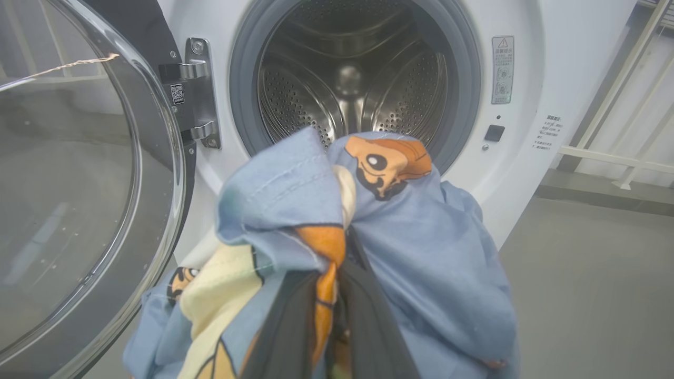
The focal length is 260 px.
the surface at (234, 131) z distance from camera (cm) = 35
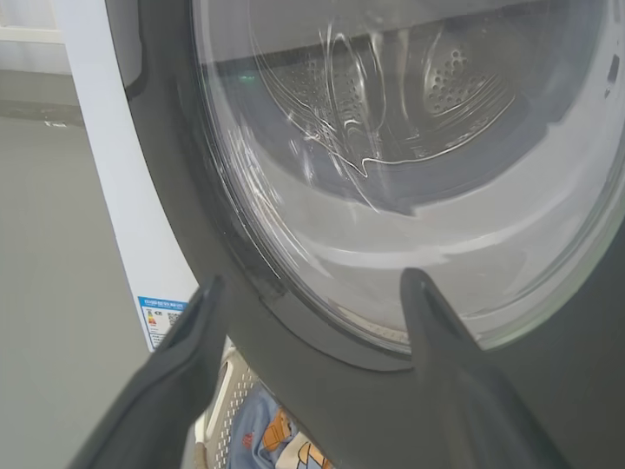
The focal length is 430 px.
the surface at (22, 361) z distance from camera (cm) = 60
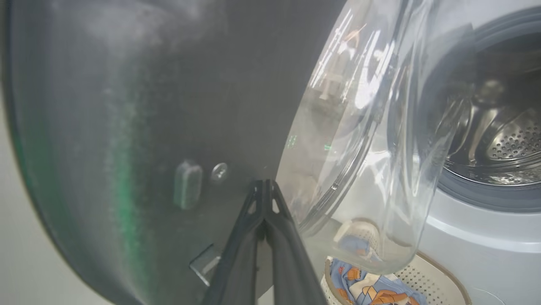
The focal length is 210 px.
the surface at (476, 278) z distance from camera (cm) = 42
